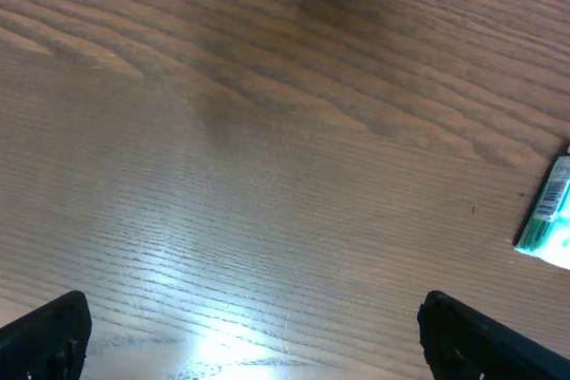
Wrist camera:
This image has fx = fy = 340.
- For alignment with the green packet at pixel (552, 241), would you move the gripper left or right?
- Right.
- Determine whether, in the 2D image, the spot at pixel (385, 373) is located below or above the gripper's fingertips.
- Below.
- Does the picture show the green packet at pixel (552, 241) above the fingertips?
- Yes.
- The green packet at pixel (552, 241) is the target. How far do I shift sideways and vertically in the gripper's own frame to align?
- 0.208m right and 0.062m down.
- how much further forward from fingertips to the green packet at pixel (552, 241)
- 0.125m.
